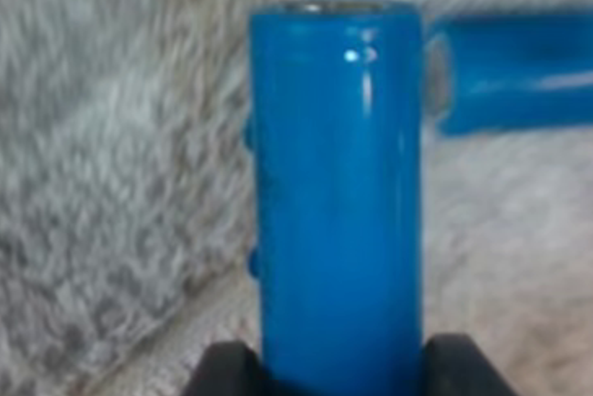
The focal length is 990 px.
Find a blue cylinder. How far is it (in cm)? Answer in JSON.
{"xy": [338, 64], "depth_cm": 8.3}
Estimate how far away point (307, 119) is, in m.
0.085
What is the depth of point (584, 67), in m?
0.142
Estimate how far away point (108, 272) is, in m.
0.149
